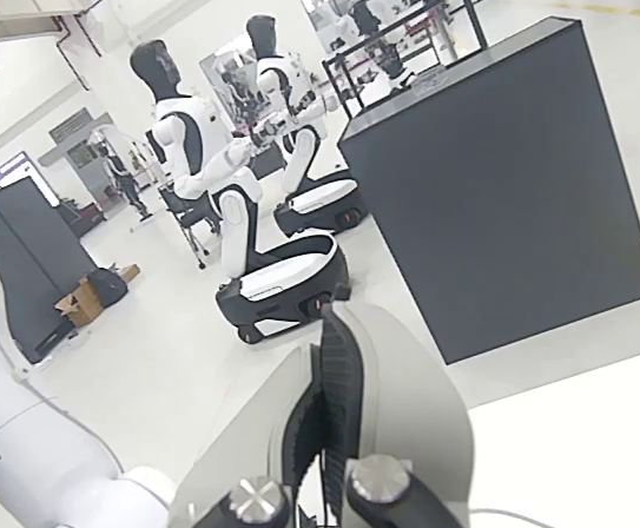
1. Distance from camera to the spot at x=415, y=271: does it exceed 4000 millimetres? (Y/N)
N.
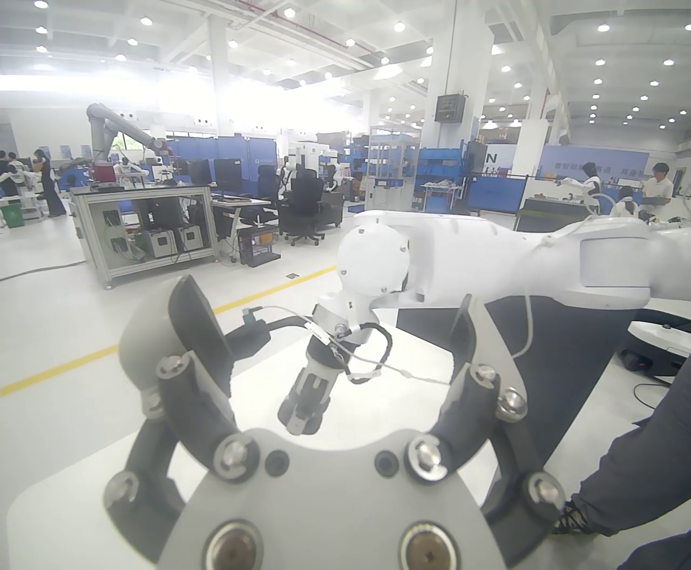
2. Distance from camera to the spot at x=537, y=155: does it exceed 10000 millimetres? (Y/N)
N.
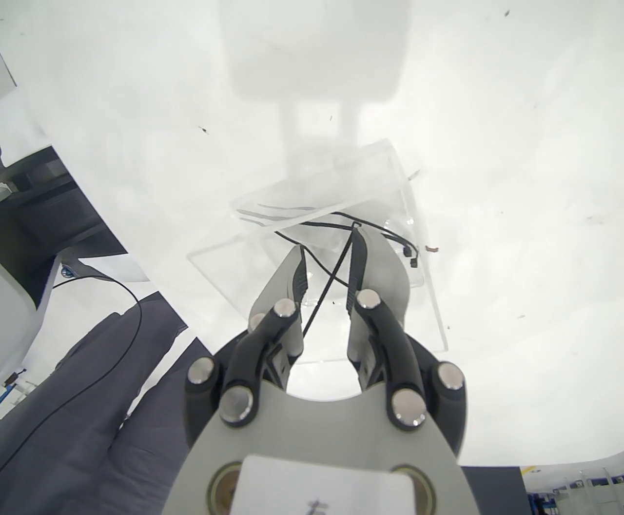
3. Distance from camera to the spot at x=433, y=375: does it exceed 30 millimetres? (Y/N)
Y.
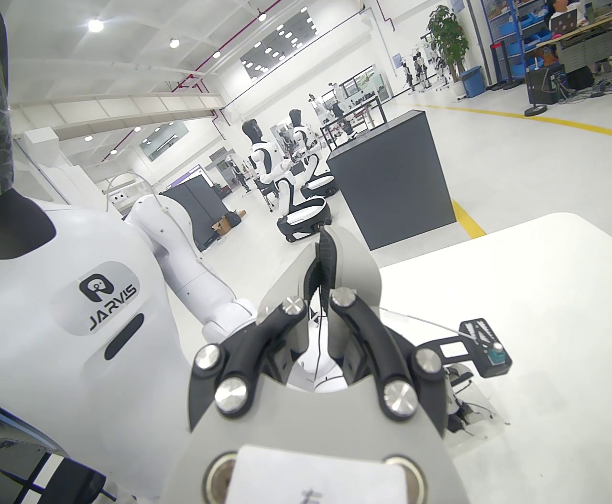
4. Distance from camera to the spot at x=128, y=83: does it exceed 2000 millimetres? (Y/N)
Y.
